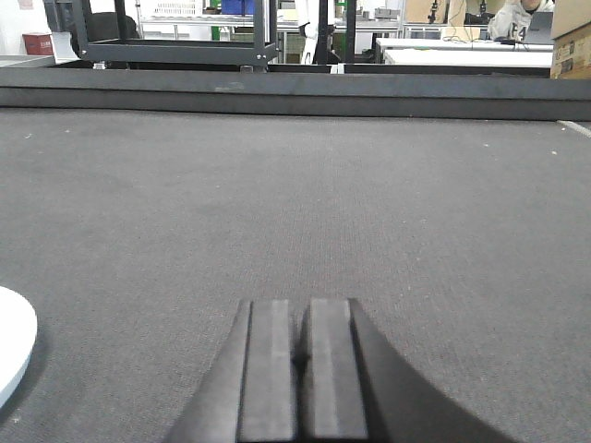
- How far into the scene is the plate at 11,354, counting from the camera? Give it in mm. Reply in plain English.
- 299 mm from the camera.
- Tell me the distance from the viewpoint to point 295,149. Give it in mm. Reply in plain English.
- 761 mm, roughly.
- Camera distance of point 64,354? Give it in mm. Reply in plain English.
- Roughly 319 mm.
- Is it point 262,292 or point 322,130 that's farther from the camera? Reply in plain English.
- It's point 322,130.
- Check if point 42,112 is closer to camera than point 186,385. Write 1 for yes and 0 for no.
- 0
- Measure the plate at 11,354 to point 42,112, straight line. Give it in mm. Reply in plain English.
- It comes to 862 mm.
